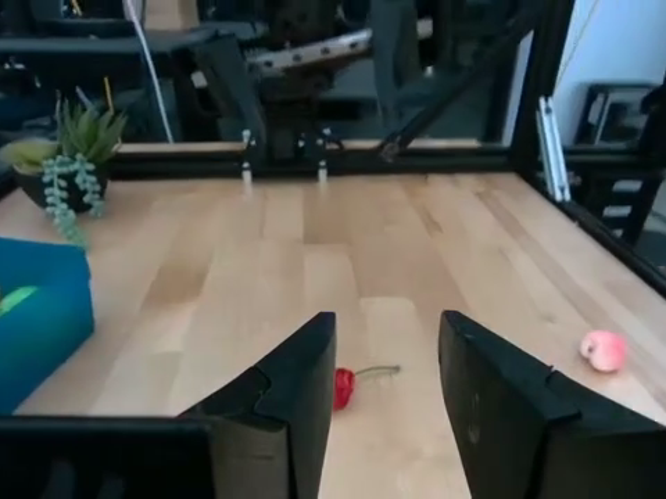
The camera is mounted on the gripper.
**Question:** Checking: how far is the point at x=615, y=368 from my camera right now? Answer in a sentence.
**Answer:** Its depth is about 31.6 centimeters.

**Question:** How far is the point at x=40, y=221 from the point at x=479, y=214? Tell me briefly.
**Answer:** About 52.4 centimeters.

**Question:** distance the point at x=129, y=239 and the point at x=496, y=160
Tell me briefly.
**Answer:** approx 52.6 centimeters

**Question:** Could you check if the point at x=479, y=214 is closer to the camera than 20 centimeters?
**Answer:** Nope.

